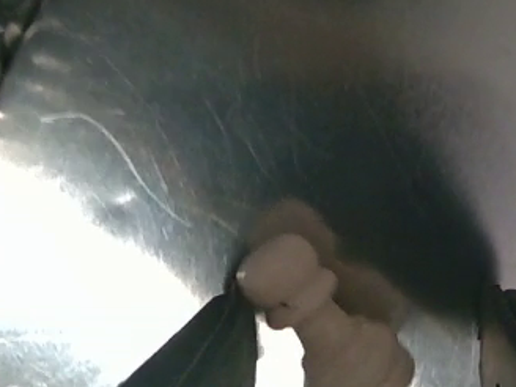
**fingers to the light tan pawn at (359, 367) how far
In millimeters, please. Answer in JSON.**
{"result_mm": 8}

